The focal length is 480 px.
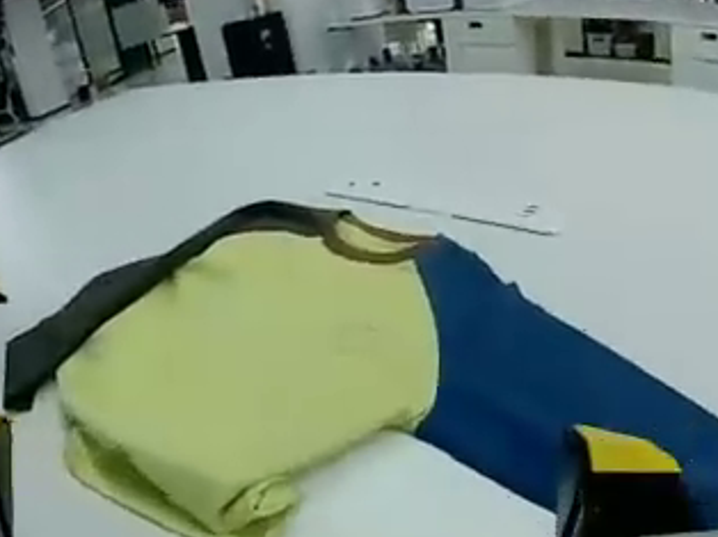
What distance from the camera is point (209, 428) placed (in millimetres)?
285

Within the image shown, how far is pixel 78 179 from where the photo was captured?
2.730 ft

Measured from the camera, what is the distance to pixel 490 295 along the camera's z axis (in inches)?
15.06

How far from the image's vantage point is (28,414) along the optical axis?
1.055 ft

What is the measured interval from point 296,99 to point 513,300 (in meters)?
0.834

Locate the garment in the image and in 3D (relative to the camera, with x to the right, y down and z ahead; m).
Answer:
(254, 350), at (-0.079, 0.065, 0.366)

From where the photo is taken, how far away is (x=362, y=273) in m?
0.435

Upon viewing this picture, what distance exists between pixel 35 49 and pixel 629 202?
21.739 feet

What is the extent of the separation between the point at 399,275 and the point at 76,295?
1.097ft

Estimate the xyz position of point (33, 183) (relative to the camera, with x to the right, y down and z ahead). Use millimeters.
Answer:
(-716, -172, 877)

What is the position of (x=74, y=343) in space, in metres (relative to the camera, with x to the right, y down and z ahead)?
(-0.248, 0.075, 0.371)

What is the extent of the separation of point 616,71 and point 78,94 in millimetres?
6194

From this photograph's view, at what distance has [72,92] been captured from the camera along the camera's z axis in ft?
17.061

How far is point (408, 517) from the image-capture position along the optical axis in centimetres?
24.2

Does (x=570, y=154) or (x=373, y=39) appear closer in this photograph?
(x=570, y=154)

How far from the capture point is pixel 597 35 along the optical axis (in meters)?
3.869

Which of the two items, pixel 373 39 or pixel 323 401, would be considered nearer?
pixel 323 401

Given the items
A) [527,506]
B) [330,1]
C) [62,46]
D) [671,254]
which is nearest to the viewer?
[527,506]
